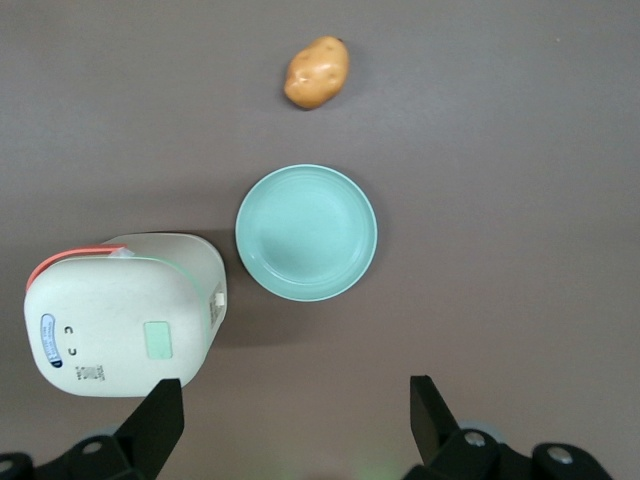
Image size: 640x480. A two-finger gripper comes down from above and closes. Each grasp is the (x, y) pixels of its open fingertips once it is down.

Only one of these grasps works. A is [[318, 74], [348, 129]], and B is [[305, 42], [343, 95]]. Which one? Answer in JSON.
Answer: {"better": "B", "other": "finger_hits_object"}

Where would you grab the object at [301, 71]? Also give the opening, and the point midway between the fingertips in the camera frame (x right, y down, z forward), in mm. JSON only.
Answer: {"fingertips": [[296, 46], [338, 103]], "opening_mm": 88, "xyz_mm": [-9, -214, 498]}

